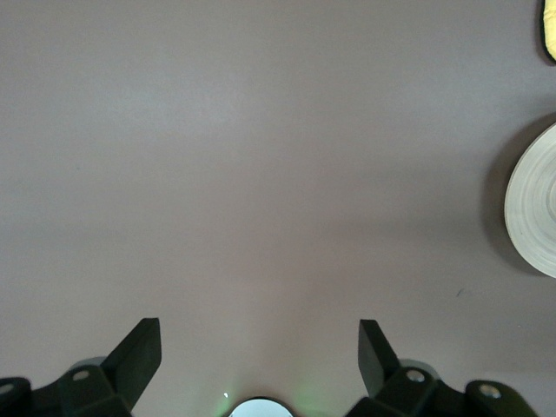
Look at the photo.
> What depth does the camera see the surface at column 438, row 213 at?
601 mm
> Quick one: depth of the surface at column 371, row 16?
532 mm
> does the surface at column 387, row 388 sit closer to the lens than the surface at column 212, row 253 does
yes
> I need the actual distance from the surface at column 387, row 388 to the surface at column 371, row 16, not the on-screen one.
577 mm
